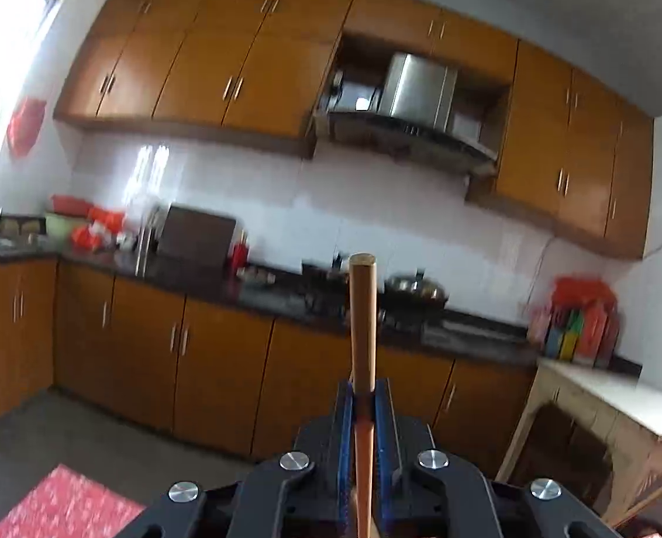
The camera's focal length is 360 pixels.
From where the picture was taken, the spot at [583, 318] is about 1.68 metres away.
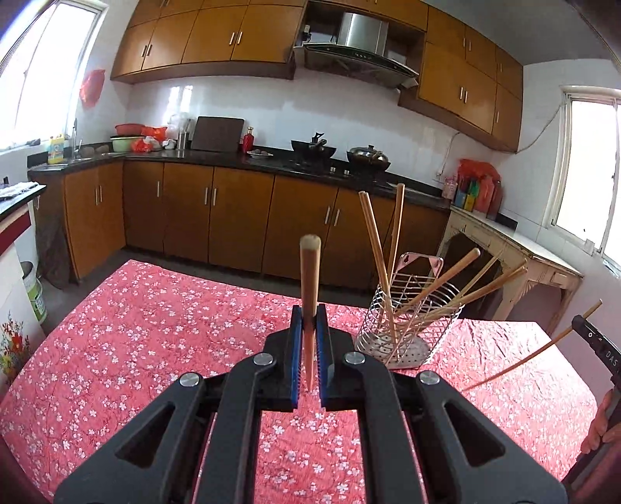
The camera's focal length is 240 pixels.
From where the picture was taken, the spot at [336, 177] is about 1.40 metres away.
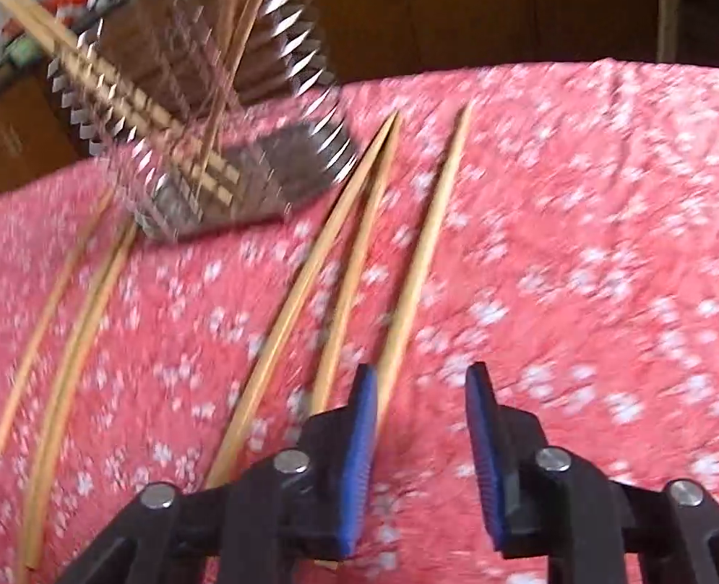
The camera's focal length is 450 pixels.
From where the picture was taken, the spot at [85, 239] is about 0.30 metres away.
